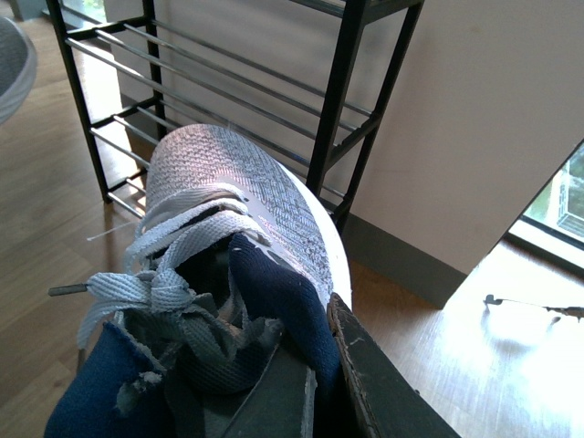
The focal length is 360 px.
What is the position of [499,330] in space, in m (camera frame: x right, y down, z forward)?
(0.441, 0.228, 0.766)

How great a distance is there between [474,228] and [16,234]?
935mm

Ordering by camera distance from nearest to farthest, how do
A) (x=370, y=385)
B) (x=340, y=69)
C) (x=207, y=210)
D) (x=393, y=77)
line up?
(x=370, y=385) < (x=207, y=210) < (x=340, y=69) < (x=393, y=77)

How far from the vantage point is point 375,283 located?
2.623 ft

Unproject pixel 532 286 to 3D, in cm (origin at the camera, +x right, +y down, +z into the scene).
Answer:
(57.3, 15.0, 85.9)

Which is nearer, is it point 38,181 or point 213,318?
point 213,318

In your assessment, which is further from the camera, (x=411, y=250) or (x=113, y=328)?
(x=411, y=250)

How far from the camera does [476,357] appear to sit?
71.4 centimetres

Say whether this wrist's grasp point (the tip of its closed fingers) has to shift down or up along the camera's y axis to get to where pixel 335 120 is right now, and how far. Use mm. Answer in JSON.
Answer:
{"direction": "up", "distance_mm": 135}

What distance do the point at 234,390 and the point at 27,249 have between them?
33.32 inches

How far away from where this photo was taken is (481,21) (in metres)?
0.458

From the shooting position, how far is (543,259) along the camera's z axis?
3.055ft

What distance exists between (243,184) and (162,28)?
685 mm

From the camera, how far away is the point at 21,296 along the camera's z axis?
68.6cm

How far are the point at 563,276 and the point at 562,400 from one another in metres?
0.332

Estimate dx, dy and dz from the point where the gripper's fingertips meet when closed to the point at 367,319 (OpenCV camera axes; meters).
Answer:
(0.144, 0.173, 0.634)

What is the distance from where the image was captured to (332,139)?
1.364 ft

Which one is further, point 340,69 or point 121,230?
point 121,230

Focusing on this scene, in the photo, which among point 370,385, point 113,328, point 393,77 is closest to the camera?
point 370,385

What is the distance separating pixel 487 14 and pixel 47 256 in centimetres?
87.7

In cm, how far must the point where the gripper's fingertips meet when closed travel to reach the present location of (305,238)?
4.3

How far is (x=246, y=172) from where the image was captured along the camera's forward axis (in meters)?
0.169

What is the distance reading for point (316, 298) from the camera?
0.080m

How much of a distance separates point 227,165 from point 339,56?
244 mm

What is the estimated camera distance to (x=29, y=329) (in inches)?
25.47

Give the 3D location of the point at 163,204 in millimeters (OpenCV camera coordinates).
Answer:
(-47, -7, 134)

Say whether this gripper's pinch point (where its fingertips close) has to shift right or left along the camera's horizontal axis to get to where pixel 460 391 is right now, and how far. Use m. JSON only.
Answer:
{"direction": "right", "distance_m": 0.301}
